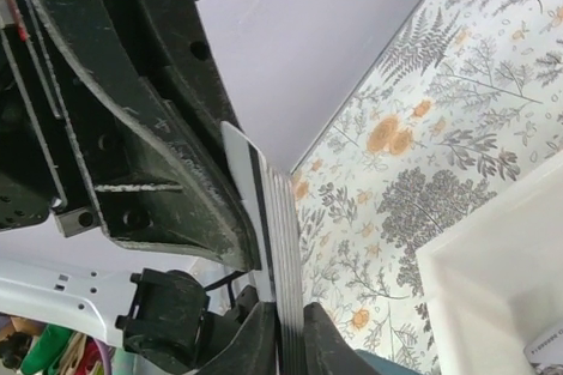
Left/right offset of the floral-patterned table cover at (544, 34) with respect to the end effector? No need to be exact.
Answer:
20cm right.
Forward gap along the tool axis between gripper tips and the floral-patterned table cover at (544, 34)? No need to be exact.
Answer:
32cm.
